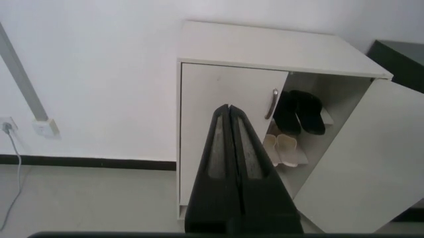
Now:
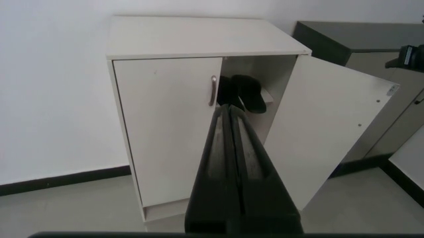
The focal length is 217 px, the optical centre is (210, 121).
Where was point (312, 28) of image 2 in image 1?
[395, 49]
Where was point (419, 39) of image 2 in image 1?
out of view
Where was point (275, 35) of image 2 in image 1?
[350, 54]
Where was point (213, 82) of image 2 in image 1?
[274, 95]
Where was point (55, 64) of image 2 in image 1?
[129, 59]
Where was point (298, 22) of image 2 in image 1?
[376, 41]
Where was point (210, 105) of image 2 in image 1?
[266, 118]
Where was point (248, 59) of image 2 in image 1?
[311, 76]
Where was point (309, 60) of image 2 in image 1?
[387, 85]
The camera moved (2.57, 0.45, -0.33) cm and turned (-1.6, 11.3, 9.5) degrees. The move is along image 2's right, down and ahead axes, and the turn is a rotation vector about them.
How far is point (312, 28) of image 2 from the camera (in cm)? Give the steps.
Match in image 1: (395, 49)
Lens distortion: small
Without the rotation = (395, 49) rotated by (1.6, -11.3, -9.5) degrees = (320, 29)
Disparity in x = 320 - 312 = 8 px, too small to triangulate
Estimated depth ≈ 68.4 cm
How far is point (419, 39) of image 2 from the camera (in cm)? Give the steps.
Match in image 1: out of view, so can't triangulate
Estimated depth ≈ 69.0 cm
